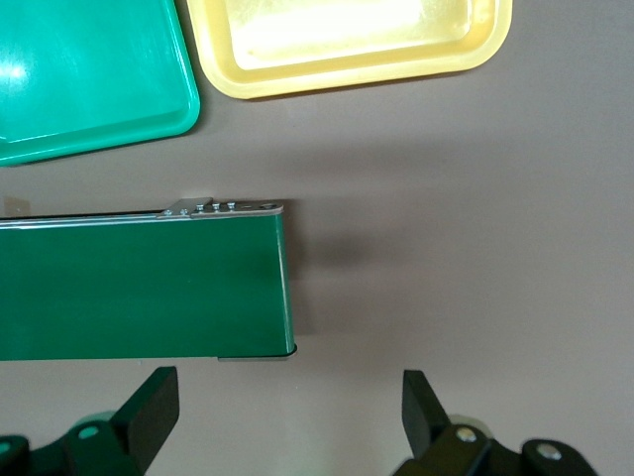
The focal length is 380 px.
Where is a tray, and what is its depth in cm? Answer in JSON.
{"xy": [261, 47], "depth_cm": 35.3}
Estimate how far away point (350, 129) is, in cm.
37.8
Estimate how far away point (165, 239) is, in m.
0.35
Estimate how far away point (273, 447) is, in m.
0.54
